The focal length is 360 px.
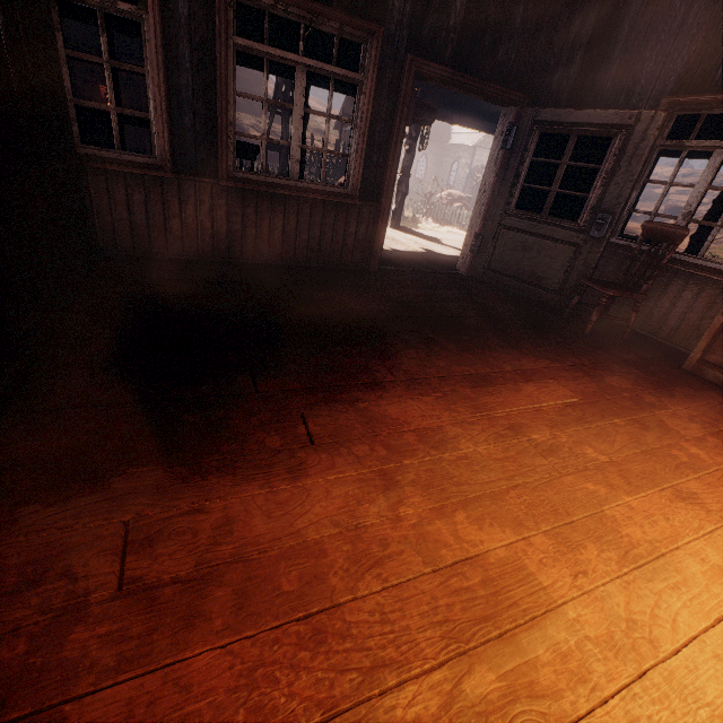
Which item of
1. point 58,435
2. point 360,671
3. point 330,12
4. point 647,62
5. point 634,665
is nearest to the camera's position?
point 360,671

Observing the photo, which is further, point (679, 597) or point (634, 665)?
point (679, 597)

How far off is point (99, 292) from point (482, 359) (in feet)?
10.2

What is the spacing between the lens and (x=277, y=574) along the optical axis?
1.20 m

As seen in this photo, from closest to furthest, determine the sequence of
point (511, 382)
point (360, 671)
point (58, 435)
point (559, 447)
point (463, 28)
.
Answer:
point (360, 671), point (58, 435), point (559, 447), point (511, 382), point (463, 28)

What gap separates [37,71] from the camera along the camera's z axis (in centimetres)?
244

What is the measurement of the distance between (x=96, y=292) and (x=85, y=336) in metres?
0.78

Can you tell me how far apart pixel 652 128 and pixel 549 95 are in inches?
63.2

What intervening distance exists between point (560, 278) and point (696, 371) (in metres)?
1.75

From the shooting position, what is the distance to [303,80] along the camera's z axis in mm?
3652

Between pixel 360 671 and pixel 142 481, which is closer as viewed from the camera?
pixel 360 671

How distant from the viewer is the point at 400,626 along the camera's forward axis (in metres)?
1.12

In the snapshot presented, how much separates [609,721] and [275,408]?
5.51 feet

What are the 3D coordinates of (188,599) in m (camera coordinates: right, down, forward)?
(-0.52, 0.72, 1.09)

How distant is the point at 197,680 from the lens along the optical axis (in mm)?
933

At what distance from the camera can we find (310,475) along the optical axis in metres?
1.60

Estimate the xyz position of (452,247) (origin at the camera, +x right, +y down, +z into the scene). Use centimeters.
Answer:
(193, -240, 766)

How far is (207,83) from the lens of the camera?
337cm

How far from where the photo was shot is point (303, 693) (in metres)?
0.95

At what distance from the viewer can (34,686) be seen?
2.87ft

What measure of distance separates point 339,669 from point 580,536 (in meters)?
1.14

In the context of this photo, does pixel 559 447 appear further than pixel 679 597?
Yes

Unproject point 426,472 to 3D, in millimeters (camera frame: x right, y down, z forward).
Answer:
(310, 532, 1728)
